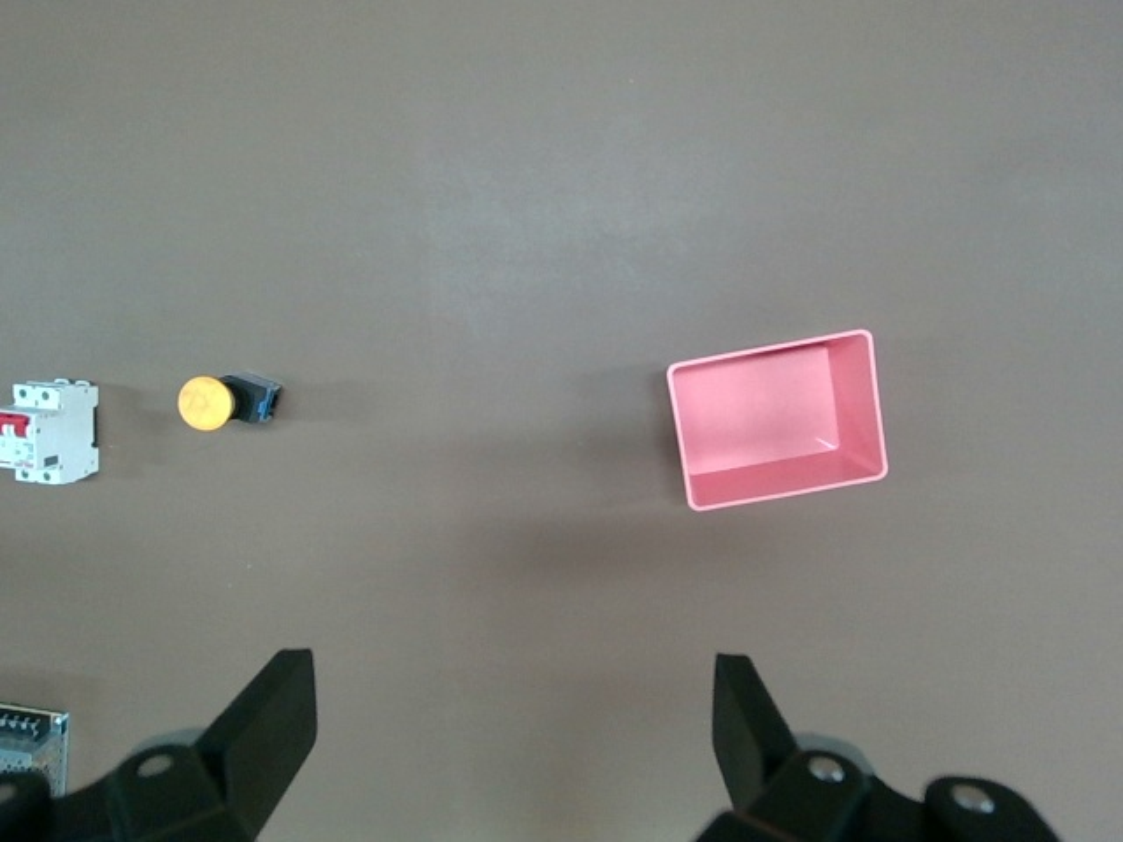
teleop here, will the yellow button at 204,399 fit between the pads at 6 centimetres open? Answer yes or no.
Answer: Yes
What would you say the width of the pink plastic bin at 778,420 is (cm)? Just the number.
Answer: 15.1
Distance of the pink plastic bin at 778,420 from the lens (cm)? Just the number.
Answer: 54.5
